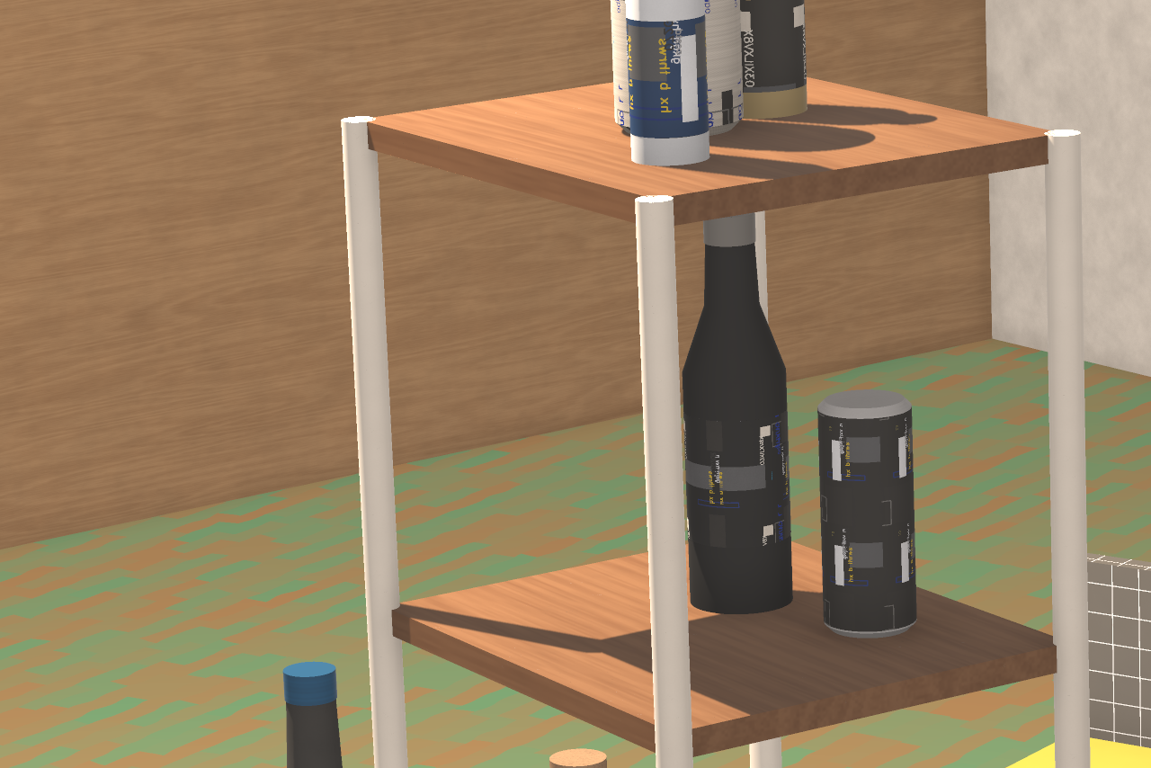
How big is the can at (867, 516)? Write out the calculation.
Actual size ~ 14.0 cm
Endpoints: (864, 389), (871, 637)
Size in the image = sqrt((871 - 864)**2 + (637 - 389)**2) = 248 px
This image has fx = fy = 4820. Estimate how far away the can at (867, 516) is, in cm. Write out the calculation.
Distance from the camera = focal length * actual size / size in the image = 4820 * 14.0 / 248 = 272.1 cm
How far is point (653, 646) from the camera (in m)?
2.558
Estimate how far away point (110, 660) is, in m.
6.057
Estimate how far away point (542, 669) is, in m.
2.697
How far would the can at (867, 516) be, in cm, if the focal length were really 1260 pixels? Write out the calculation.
Distance from the camera = focal length * actual size / size in the image = 1260 * 14.0 / 248 = 71.1 cm
